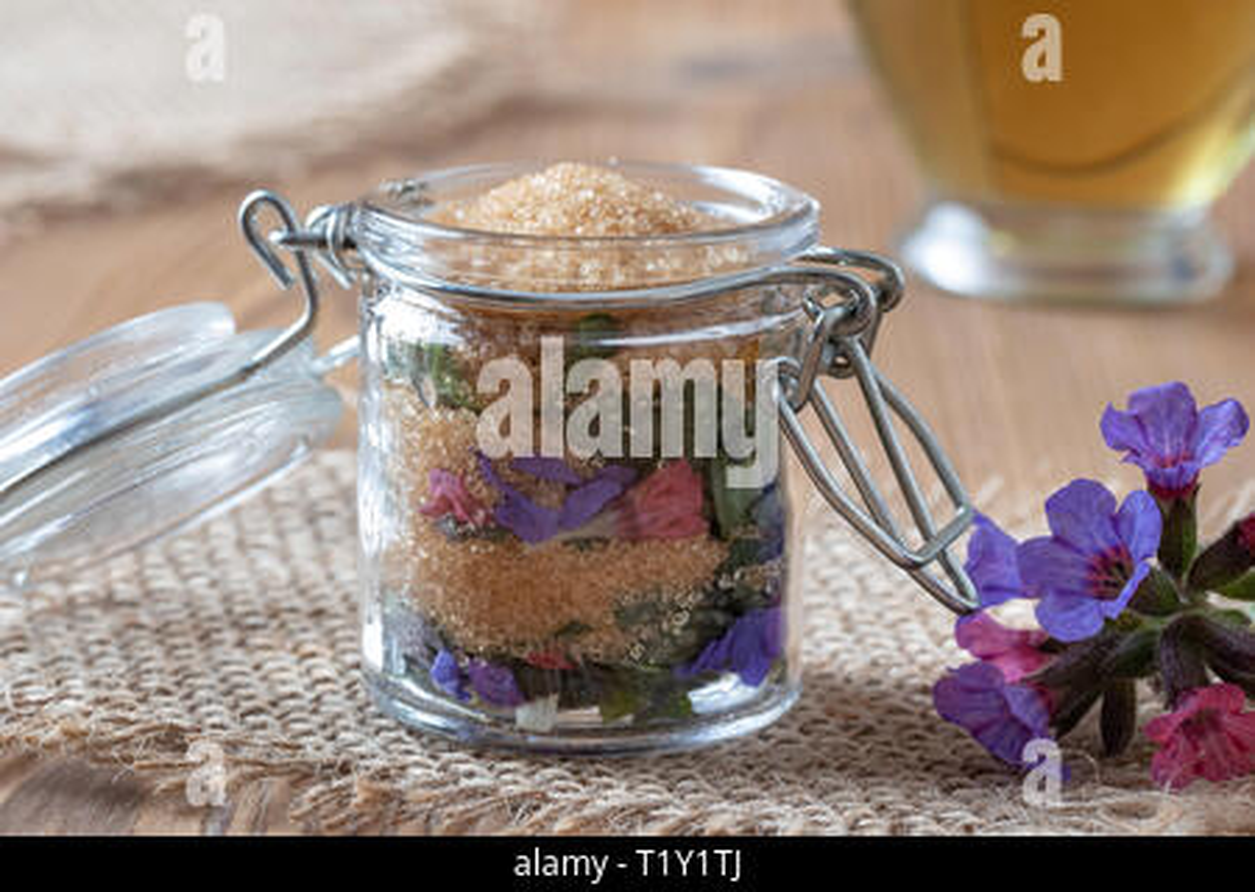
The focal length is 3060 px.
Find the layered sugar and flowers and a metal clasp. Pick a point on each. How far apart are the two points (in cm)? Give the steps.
Layered sugar and flowers: pixel (575, 517), depth ≈ 35.1 cm
Metal clasp: pixel (852, 358), depth ≈ 36.8 cm
Difference across the image ≈ 3.8 cm
Depth difference = 36.8 − 35.1 = 1.7 cm
Total distance = √(difference across the image² + depth difference²) = √(3.8² + 1.7²) = 4.2 cm
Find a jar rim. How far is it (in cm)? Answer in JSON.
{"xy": [701, 188], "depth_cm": 39.0}
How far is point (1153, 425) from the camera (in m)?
0.361
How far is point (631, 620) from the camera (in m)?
0.355
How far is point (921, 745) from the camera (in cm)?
37.1
